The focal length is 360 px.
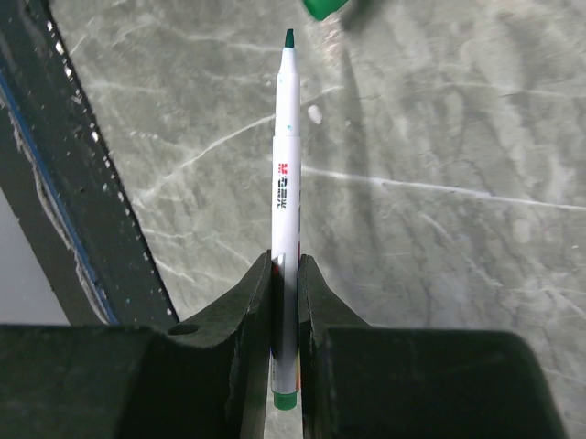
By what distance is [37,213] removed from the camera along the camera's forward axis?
25.9 cm

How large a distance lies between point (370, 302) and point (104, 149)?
0.587ft

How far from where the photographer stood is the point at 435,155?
0.481ft

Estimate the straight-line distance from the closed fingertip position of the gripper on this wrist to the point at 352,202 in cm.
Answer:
4.3

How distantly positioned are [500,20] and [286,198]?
0.097m

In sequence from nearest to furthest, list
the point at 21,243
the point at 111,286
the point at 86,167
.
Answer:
the point at 86,167
the point at 111,286
the point at 21,243

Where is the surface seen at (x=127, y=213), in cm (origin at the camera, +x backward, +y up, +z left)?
(-22.7, 0.3, 10.9)

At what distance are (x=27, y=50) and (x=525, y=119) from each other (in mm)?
268

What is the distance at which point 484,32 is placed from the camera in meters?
0.127

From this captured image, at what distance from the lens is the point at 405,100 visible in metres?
0.144

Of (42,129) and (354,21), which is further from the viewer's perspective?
(42,129)

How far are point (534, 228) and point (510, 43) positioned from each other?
0.070m

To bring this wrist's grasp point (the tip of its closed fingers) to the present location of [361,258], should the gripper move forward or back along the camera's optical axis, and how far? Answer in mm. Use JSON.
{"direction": "forward", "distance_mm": 26}

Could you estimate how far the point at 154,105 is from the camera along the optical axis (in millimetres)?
193

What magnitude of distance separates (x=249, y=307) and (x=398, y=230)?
9.4cm

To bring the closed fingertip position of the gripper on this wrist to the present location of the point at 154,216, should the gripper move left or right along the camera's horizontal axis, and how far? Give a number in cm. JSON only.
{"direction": "left", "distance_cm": 8.4}

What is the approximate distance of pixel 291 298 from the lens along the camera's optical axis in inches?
4.99

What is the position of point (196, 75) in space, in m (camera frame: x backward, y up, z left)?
(-0.177, 0.070, 0.051)

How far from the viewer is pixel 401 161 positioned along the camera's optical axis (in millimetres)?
153

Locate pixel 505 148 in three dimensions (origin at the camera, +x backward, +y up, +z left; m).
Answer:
(-0.136, 0.026, -0.079)

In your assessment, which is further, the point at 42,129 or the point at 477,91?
the point at 42,129

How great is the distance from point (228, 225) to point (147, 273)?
8.0 cm

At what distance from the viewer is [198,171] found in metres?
0.196

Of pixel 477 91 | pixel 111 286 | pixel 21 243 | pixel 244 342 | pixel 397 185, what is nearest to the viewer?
pixel 244 342

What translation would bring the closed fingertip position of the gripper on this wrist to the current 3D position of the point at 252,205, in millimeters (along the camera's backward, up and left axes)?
(-40, 25, 20)

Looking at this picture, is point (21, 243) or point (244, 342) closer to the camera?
point (244, 342)

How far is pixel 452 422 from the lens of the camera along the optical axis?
0.096ft
